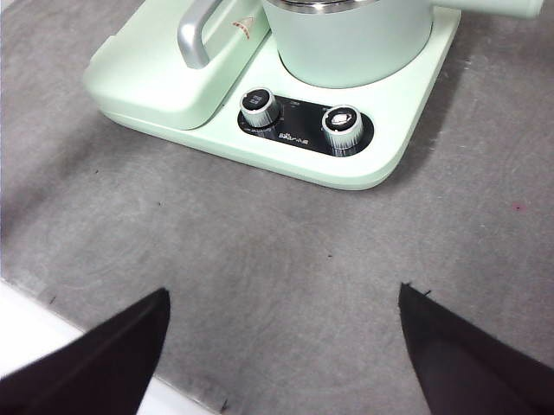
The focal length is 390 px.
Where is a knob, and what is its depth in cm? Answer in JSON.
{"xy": [258, 104], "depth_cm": 35.7}
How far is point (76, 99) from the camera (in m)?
0.554
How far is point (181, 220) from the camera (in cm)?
40.9
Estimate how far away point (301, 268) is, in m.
0.349
